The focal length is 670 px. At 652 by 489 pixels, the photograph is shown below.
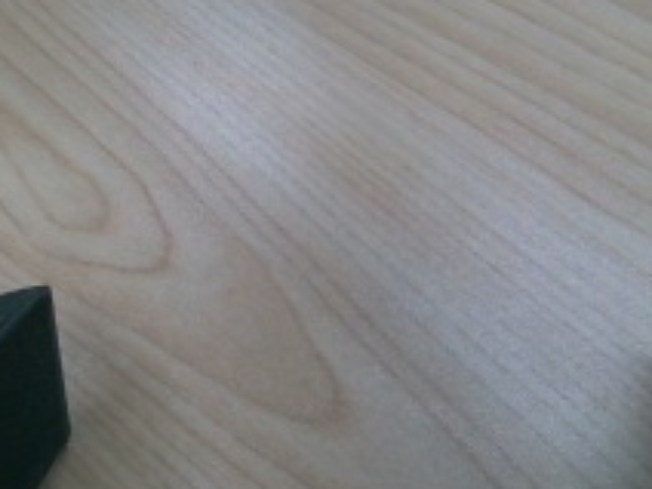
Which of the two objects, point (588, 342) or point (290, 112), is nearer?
point (588, 342)

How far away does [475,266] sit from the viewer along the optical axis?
0.108 meters

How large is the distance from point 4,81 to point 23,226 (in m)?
0.033

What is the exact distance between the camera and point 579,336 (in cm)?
10.2

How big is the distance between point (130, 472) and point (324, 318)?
0.117ft

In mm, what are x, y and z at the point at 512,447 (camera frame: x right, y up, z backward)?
(26, -29, -94)

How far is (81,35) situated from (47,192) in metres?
0.036

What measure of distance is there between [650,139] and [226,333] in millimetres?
81

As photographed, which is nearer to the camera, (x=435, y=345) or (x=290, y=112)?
(x=435, y=345)

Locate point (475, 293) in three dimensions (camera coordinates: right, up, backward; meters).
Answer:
(0.023, -0.008, -0.105)

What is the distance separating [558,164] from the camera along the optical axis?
0.383ft

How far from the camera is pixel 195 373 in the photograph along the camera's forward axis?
99 mm

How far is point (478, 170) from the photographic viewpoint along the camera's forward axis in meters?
0.116

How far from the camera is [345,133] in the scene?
0.393 feet

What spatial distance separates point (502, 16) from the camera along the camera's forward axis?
133 millimetres

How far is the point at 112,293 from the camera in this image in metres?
0.105

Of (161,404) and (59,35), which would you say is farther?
(59,35)

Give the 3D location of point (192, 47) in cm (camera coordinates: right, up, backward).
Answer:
(-2.6, 3.8, -12.9)

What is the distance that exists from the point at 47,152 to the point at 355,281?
59 mm

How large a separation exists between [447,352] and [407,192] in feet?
0.094

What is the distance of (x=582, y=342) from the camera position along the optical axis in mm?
102
